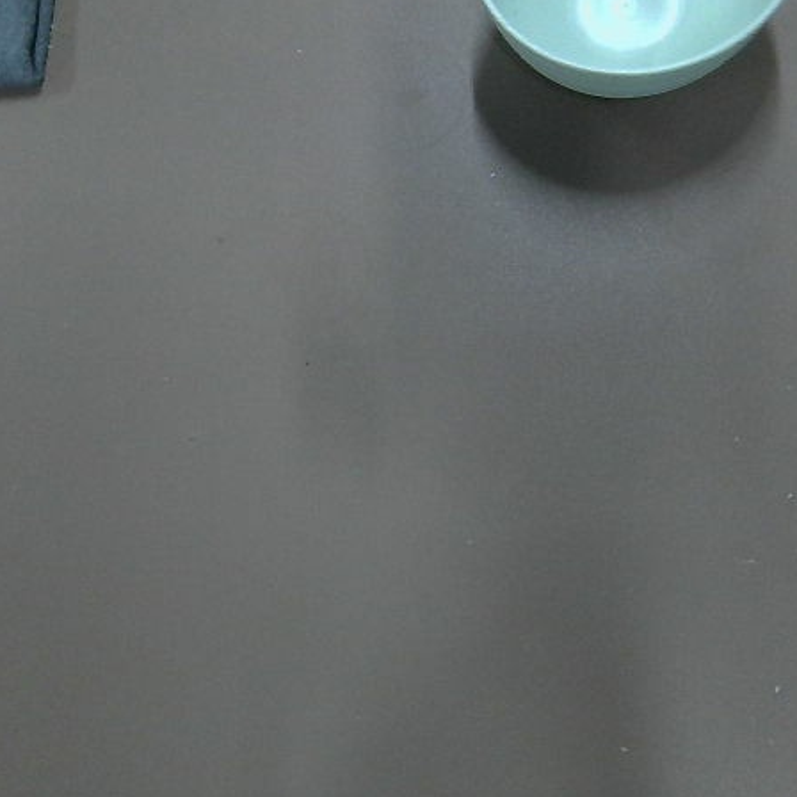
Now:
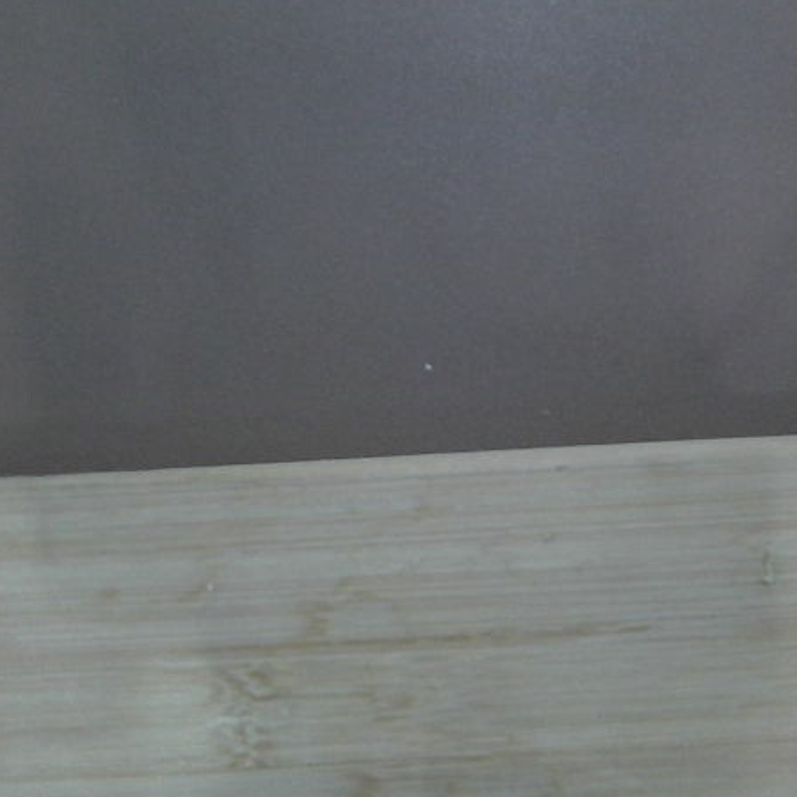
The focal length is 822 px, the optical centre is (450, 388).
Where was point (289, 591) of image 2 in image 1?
out of view
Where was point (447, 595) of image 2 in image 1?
out of view
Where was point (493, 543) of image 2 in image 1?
out of view
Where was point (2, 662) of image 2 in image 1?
out of view
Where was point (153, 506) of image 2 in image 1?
out of view
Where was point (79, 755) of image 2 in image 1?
out of view
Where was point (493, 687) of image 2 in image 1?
out of view
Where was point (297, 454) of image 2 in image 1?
out of view
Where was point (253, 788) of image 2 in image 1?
out of view
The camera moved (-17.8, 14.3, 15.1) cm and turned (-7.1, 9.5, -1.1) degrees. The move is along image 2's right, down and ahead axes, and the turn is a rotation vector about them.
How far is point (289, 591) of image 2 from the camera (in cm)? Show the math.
Match in image 1: out of view, so can't triangulate
Depth by eye ≈ 18.9 cm
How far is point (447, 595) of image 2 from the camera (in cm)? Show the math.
Match in image 1: out of view, so can't triangulate
Depth by eye ≈ 19.0 cm
